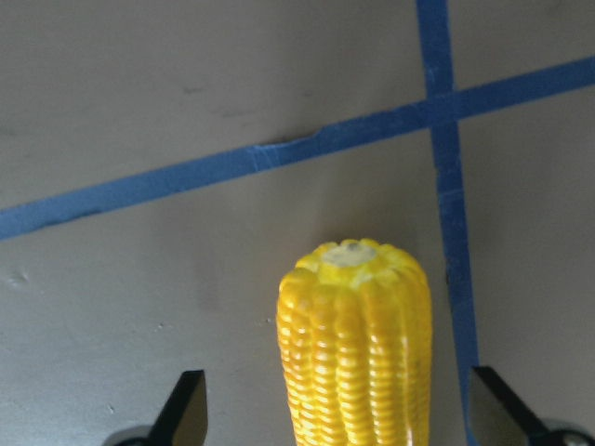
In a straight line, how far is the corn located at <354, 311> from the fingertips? approx. 2.0in
